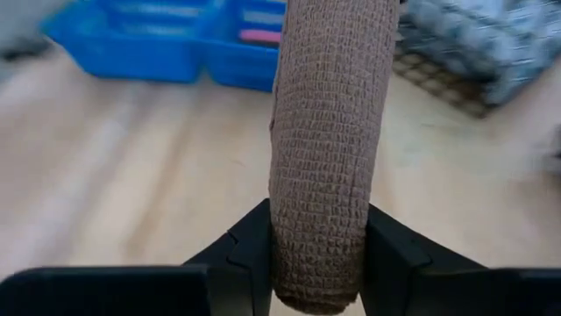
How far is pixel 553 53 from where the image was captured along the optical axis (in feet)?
0.910

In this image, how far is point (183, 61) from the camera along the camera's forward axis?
0.938 ft

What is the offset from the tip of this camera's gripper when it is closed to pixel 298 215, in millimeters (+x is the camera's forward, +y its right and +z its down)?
(-33, -6, -3)

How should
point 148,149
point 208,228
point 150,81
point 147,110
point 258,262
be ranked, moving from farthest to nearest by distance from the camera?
point 150,81, point 147,110, point 148,149, point 208,228, point 258,262

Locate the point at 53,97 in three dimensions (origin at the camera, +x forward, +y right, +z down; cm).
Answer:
(30.2, -24.9, -6.6)

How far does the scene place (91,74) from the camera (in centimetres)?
31.2

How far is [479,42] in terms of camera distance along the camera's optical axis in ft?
0.918

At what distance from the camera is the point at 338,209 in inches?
2.94

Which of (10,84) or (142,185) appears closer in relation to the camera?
(142,185)

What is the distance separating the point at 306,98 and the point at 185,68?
255 millimetres

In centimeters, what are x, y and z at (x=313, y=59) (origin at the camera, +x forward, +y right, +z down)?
(7.7, 0.9, -2.7)

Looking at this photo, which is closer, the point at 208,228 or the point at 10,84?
the point at 208,228

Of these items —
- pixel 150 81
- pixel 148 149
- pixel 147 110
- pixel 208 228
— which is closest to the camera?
pixel 208 228

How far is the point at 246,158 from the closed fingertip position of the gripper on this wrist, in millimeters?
153

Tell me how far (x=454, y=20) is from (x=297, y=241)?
334mm

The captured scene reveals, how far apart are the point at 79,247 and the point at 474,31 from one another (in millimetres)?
400

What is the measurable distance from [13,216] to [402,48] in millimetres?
452

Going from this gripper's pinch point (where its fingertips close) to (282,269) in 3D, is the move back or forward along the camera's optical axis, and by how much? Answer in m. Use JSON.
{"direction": "back", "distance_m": 0.032}

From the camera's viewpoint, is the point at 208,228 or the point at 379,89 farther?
the point at 208,228

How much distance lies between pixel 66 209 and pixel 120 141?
7.4 centimetres

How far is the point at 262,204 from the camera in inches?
3.76

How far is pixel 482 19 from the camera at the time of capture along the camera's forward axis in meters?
0.286

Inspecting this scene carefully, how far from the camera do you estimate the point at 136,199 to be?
22.4 cm

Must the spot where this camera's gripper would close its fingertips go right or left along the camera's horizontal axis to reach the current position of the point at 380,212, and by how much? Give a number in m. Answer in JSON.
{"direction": "right", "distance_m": 0.020}

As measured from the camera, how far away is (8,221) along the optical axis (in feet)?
0.683

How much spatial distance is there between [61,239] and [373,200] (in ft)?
0.778

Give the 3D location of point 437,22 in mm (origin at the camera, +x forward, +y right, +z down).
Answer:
(315, 176, -154)
